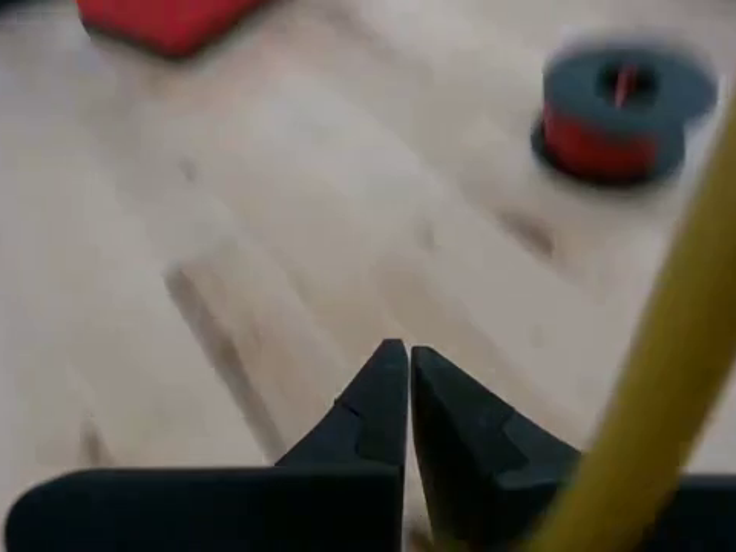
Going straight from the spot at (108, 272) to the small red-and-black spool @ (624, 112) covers 230 mm.
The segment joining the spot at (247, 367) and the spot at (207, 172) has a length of 115 mm.
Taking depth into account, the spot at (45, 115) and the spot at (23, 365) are 175 mm apart.
